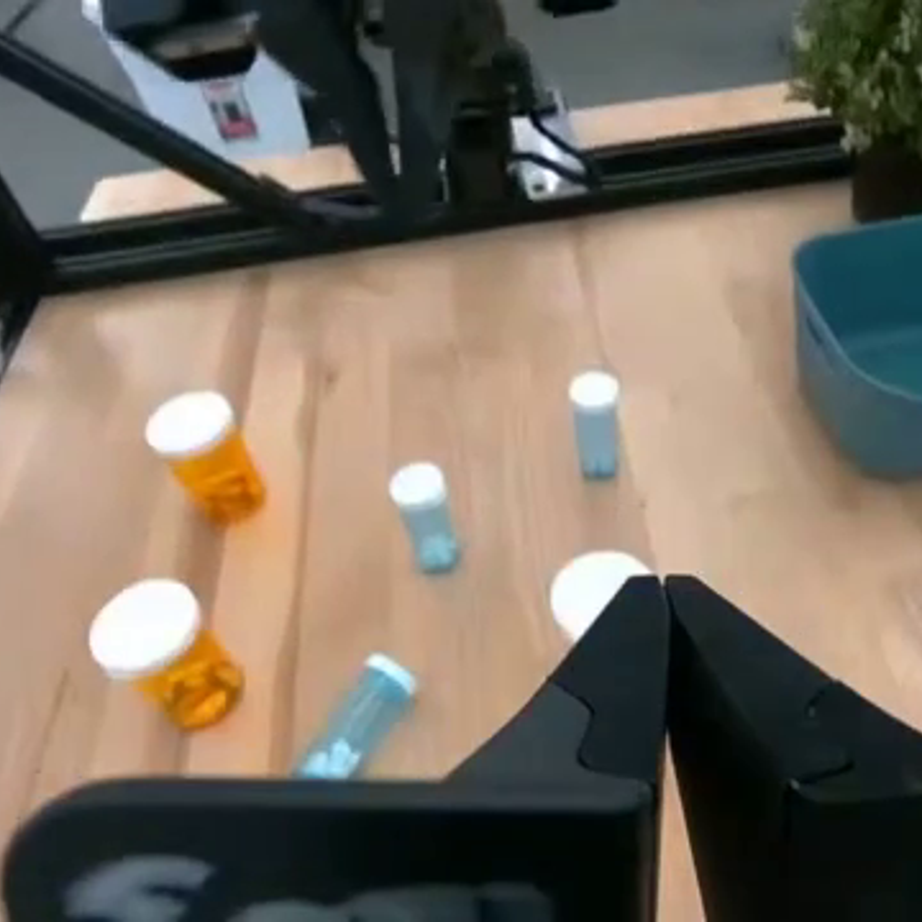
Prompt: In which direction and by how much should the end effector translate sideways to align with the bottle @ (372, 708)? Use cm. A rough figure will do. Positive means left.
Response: +10

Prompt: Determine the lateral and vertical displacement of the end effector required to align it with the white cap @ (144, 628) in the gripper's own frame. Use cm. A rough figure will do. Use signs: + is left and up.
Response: +19, -13

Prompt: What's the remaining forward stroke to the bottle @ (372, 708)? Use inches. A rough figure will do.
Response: 8

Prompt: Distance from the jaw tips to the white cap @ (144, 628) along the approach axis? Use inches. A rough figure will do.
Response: 8

